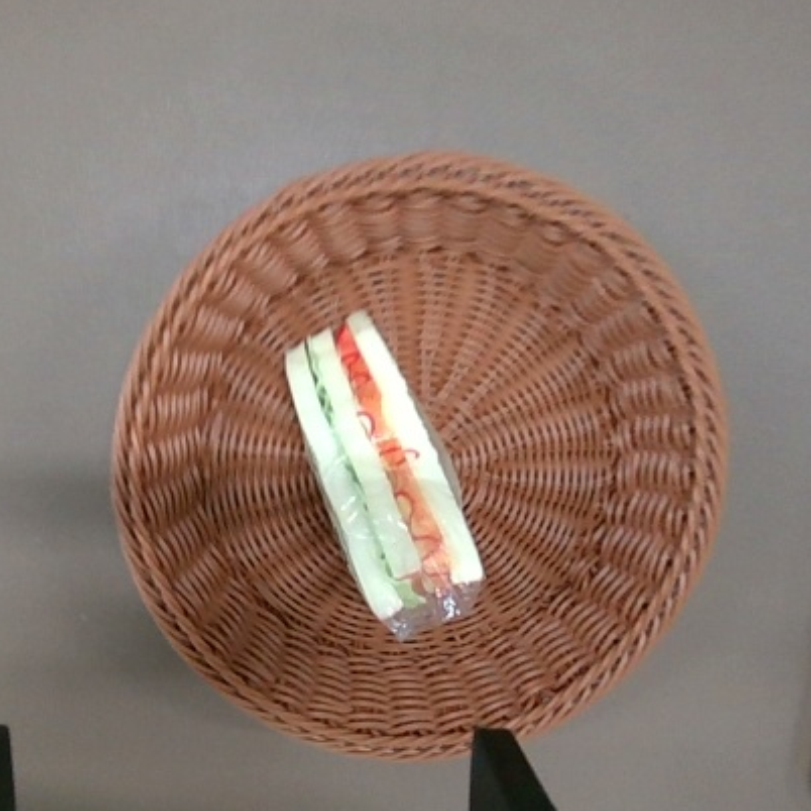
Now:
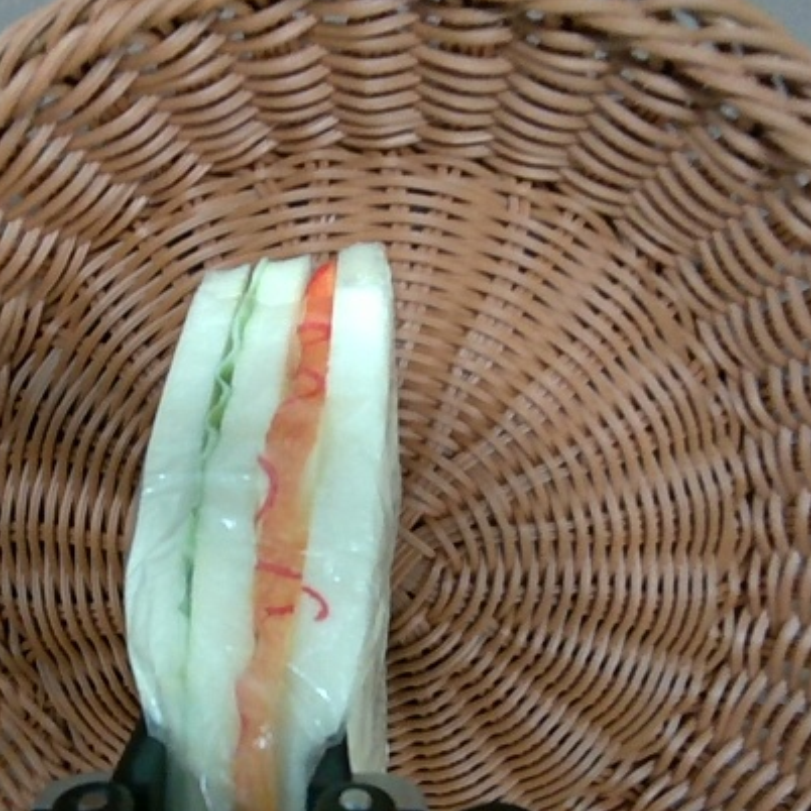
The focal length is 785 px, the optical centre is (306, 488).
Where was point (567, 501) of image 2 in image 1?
[501, 397]
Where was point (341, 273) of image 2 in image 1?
[352, 327]
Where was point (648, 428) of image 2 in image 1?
[528, 348]
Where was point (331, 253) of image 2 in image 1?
[342, 318]
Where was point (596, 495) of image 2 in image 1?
[514, 389]
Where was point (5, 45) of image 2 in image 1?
[181, 281]
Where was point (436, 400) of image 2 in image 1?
[417, 370]
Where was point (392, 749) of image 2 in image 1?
hidden
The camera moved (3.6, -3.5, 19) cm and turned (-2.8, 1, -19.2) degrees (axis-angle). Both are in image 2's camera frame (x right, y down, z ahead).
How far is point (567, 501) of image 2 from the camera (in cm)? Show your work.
In image 1: (501, 397)
Lens distortion: small
With the camera's turn undone = (501, 397) rotated by (2.8, -1, 19.2) degrees = (513, 426)
Shift in y = 426 − 501 = -75 px
Pixels from centre = 426 − 488 = -62 px
Depth = (focal length × move down − pixels from centre × move ahead) ÷ shift = (785 × (-3.5) − (-62) × 19) ÷ (-75) = (-2747.5 − (-1178)) ÷ (-75) = -1569.5 ÷ (-75) = 20.9 cm
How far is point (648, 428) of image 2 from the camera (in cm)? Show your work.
In image 1: (528, 348)
Lens distortion: small
With the camera's turn undone = (528, 348) rotated by (2.8, -1, 19.2) degrees = (555, 389)
Shift in x = 555 − 648 = -93 px
Pixels from centre = 555 − 306 = 249 px
Depth = (focal length × move right − pixels from centre × move ahead) ÷ shift = (785 × 3.6 − 249 × 19) ÷ (-93) = (2826 − 4731) ÷ (-93) = -1905 ÷ (-93) = 20.5 cm
